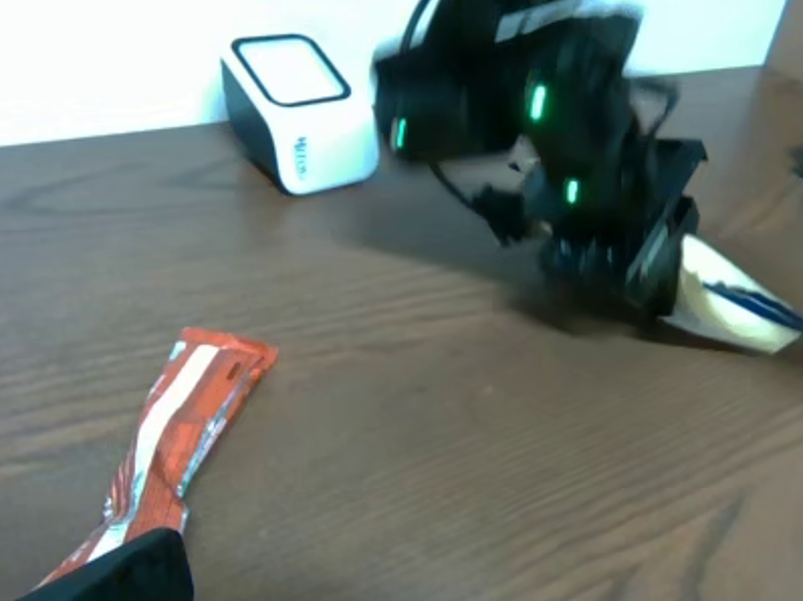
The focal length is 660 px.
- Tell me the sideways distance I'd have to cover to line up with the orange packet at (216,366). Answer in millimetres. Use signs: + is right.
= -152
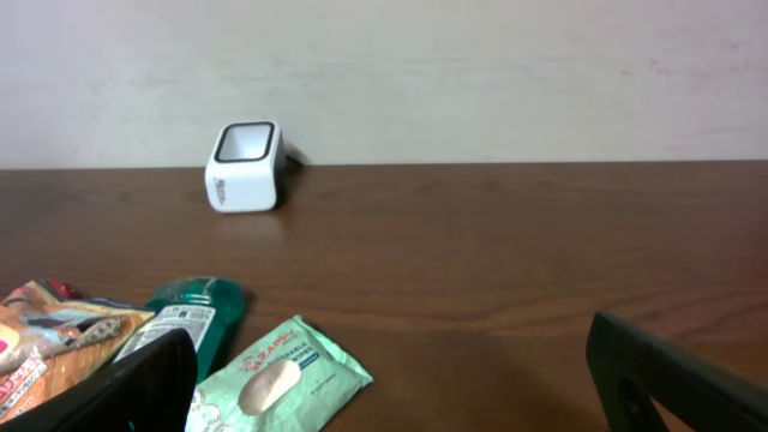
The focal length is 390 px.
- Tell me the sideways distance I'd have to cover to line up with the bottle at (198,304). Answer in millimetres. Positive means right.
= -143
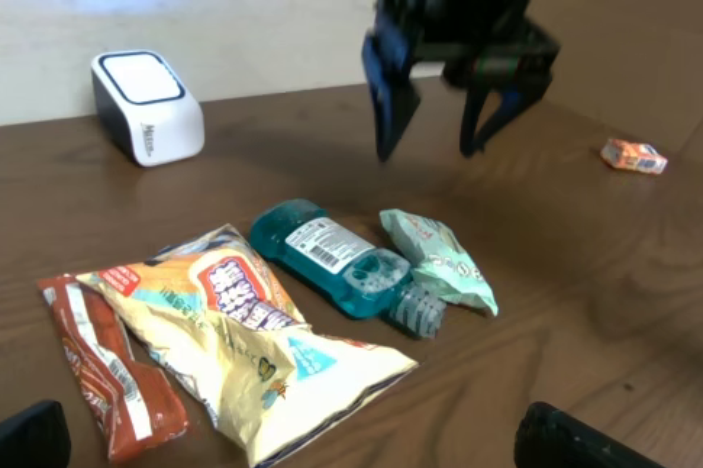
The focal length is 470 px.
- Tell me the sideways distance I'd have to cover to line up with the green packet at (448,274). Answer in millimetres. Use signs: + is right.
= 129
